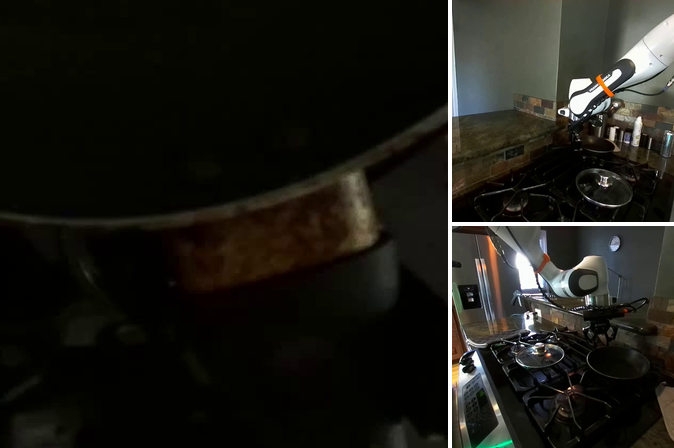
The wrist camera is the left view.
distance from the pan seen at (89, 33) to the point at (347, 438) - 9.1 centimeters
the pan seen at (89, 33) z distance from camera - 15.4 centimeters
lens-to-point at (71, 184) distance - 13.1 centimeters
